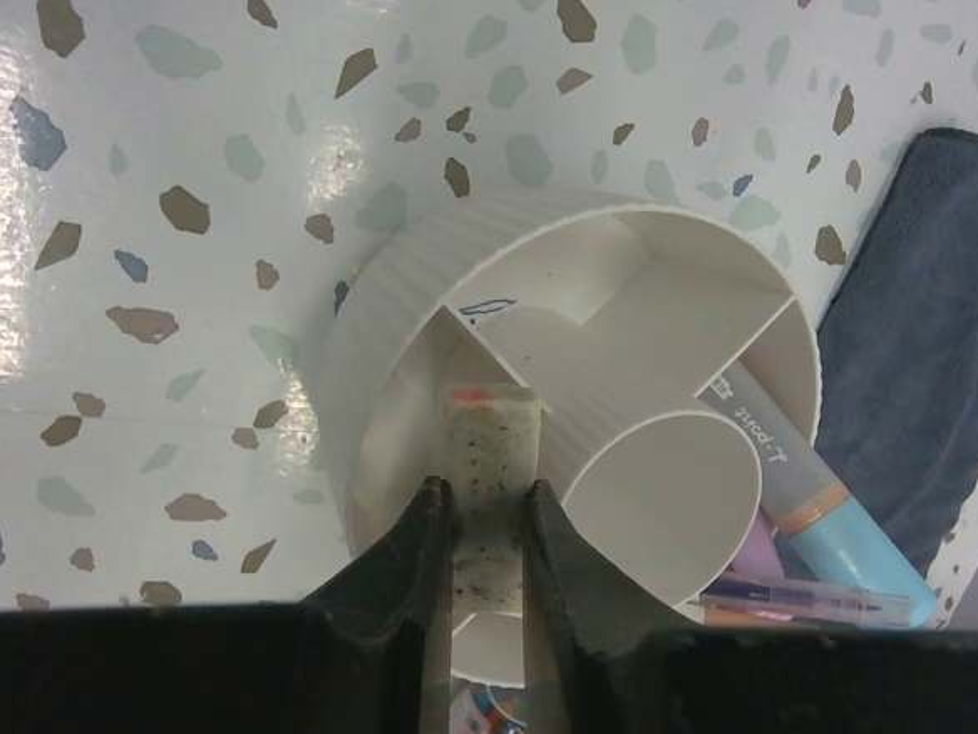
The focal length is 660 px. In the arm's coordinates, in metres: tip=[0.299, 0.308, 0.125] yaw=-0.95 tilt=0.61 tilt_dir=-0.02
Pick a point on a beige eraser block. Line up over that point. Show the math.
Beige eraser block: at (489, 446)
Going straight down, the gripper lands at: (487, 488)
Offset right in the picture ~ -0.003 m
Offset up in the picture ~ 0.016 m
Picture right, in the arm's axes = (cos(yaw), sin(yaw)) = (cos(-0.95), sin(-0.95)) = (0.582, -0.813)
Picture up, in the arm's axes = (-sin(yaw), cos(yaw)) = (0.813, 0.582)
Move = offset right * picture right + offset up * picture up = -0.003 * (0.582, -0.813) + 0.016 * (0.813, 0.582) = (0.011, 0.012) m
New position = tip + move = (0.299, 0.308) + (0.011, 0.012) = (0.310, 0.320) m
Length of the move = sqrt(0.011**2 + 0.012**2) = 0.016 m
Lined up to begin with (within 0.02 m)? 0.016 < 0.02, so yes
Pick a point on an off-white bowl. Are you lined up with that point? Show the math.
Off-white bowl: at (394, 341)
Going straight down, the gripper lands at: (487, 488)
Offset right in the picture ~ -0.013 m
Offset up in the picture ~ 0.029 m
Picture right, in the arm's axes = (cos(yaw), sin(yaw)) = (cos(-0.95), sin(-0.95)) = (0.582, -0.813)
Picture up, in the arm's axes = (-sin(yaw), cos(yaw)) = (0.813, 0.582)
Move = offset right * picture right + offset up * picture up = -0.013 * (0.582, -0.813) + 0.029 * (0.813, 0.582) = (0.016, 0.027) m
New position = tip + move = (0.299, 0.308) + (0.016, 0.027) = (0.315, 0.335) m
Length of the move = sqrt(0.016**2 + 0.027**2) = 0.031 m
Lined up (within 0.02 m)? 0.031 >= 0.02, so no
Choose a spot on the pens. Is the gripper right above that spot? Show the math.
Pens: at (816, 542)
Going straight down, the gripper lands at: (487, 488)
Offset right in the picture ~ 0.104 m
Offset up in the picture ~ -0.039 m
Picture right, in the arm's axes = (cos(yaw), sin(yaw)) = (cos(-0.95), sin(-0.95)) = (0.582, -0.813)
Picture up, in the arm's axes = (-sin(yaw), cos(yaw)) = (0.813, 0.582)
Move = offset right * picture right + offset up * picture up = 0.104 * (0.582, -0.813) + (-0.039) * (0.813, 0.582) = (0.029, -0.107) m
New position = tip + move = (0.299, 0.308) + (0.029, -0.107) = (0.328, 0.201) m
Length of the move = sqrt(0.029**2 + (-0.107)**2) = 0.111 m
Lined up (within 0.02 m)? 0.111 >= 0.02, so no
